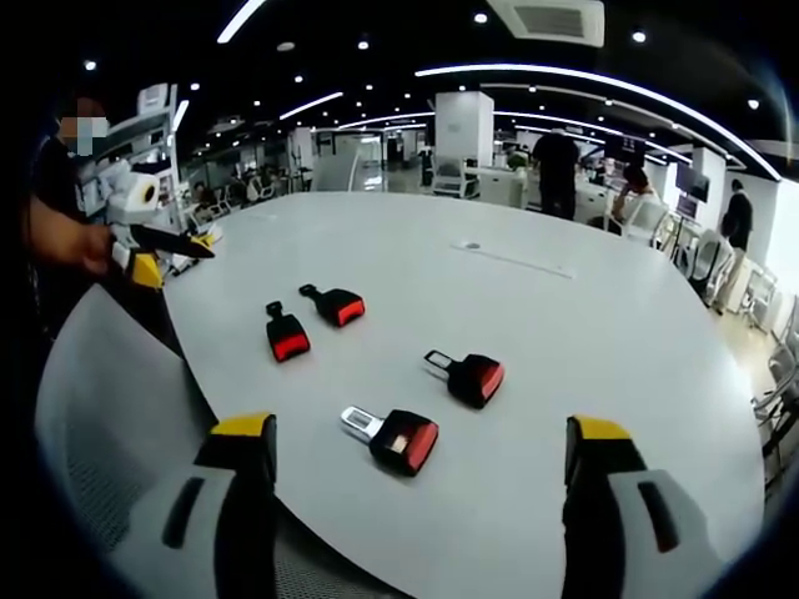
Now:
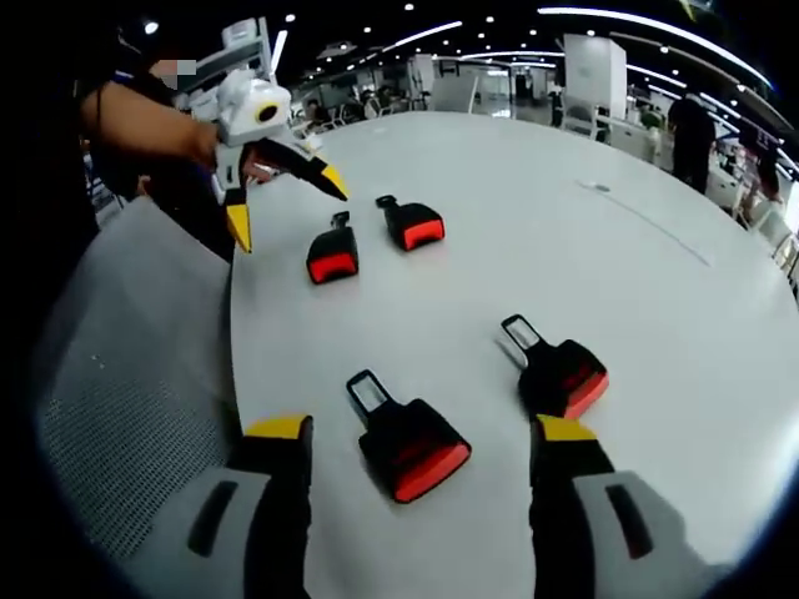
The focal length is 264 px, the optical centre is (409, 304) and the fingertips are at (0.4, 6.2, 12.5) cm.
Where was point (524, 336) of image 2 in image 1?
[441, 361]
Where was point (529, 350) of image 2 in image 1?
[448, 367]
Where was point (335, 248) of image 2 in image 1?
[288, 333]
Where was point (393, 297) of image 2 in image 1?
[343, 359]
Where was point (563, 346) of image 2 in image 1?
[467, 359]
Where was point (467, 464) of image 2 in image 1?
[438, 438]
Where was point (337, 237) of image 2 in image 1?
[285, 324]
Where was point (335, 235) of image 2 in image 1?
[281, 322]
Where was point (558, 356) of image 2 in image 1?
[467, 366]
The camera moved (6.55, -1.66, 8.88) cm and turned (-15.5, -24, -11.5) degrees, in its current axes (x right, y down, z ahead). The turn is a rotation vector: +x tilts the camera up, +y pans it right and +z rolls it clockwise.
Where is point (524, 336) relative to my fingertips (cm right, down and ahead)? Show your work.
Same point in image 1: (441, 361)
Lens distortion: too large to triangulate
Depth ≈ 18.1 cm
Right of the camera ≈ 8.5 cm
Down from the camera ≈ 2.4 cm
Offset = (right, down, depth) - fingertips = (8.5, 2.4, 18.1) - (0.4, 6.2, 12.5) = (8.1, -3.8, 5.6) cm
If I closed now, would that point be between the fingertips? no
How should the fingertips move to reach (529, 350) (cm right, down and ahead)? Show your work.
Same point in image 1: (448, 367)
Lens distortion: too large to triangulate
Depth ≈ 16.2 cm
Right of the camera ≈ 8.1 cm
Down from the camera ≈ 3.1 cm
Offset = (right, down, depth) - fingertips = (8.1, 3.1, 16.2) - (0.4, 6.2, 12.5) = (7.7, -3.1, 3.7) cm
If I closed now, would that point be between the fingertips? no
